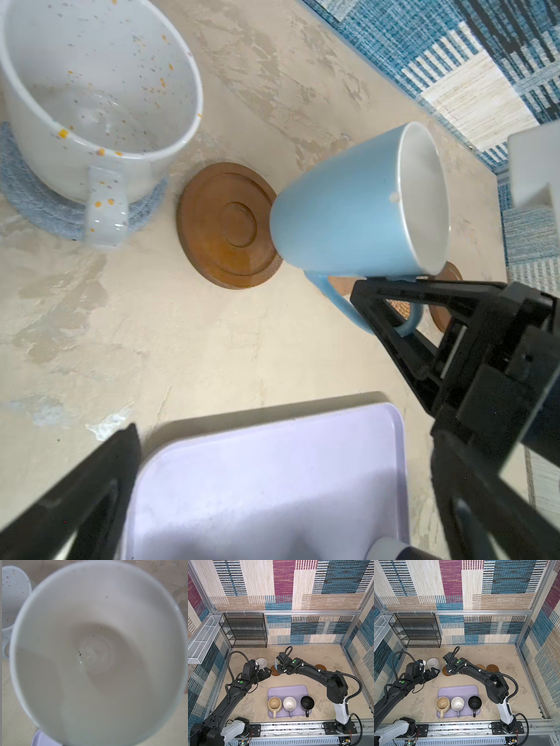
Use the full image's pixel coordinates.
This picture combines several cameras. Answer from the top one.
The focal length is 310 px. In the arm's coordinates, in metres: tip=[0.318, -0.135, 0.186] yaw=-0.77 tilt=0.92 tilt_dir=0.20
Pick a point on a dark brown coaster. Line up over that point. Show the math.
Dark brown coaster: pixel (222, 227)
Going straight down, the gripper lands at: (139, 397)
Offset right in the picture: about 0.053 m
Offset up in the picture: about 0.131 m
Picture right, in the arm's axes = (cos(yaw), sin(yaw)) = (cos(-0.77), sin(-0.77)) = (0.718, -0.696)
Picture up, in the arm's axes = (-sin(yaw), cos(yaw)) = (0.696, 0.718)
Move = offset right * picture right + offset up * picture up = 0.053 * (0.718, -0.696) + 0.131 * (0.696, 0.718) = (0.129, 0.057) m
New position = tip + move = (0.318, -0.135) + (0.129, 0.057) = (0.447, -0.078) m
Distance to move = sqrt(0.129^2 + 0.057^2) = 0.141 m
Lined up before the move (within 0.02 m)? 0.141 >= 0.02, so no
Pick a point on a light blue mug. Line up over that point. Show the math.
Light blue mug: pixel (353, 214)
Going straight down, the gripper lands at: (139, 397)
Offset right in the picture: about 0.065 m
Offset up in the picture: about 0.097 m
Picture right, in the arm's axes = (cos(yaw), sin(yaw)) = (cos(-0.77), sin(-0.77)) = (0.718, -0.696)
Picture up, in the arm's axes = (-sin(yaw), cos(yaw)) = (0.696, 0.718)
Move = offset right * picture right + offset up * picture up = 0.065 * (0.718, -0.696) + 0.097 * (0.696, 0.718) = (0.114, 0.024) m
New position = tip + move = (0.318, -0.135) + (0.114, 0.024) = (0.432, -0.111) m
Distance to move = sqrt(0.114^2 + 0.024^2) = 0.116 m
Lined up before the move (within 0.02 m)? 0.116 >= 0.02, so no
